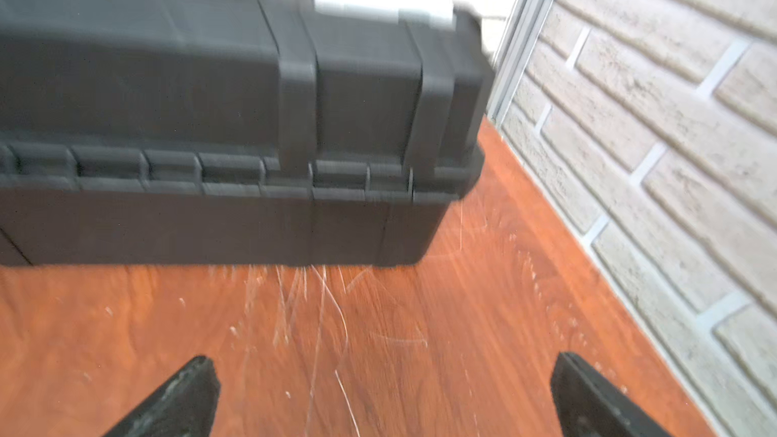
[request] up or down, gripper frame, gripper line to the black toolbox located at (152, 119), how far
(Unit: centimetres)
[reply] up 4.0
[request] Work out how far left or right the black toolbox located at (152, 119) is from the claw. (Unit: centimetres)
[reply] left 11.3
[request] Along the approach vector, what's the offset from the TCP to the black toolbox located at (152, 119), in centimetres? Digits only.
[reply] 9.4
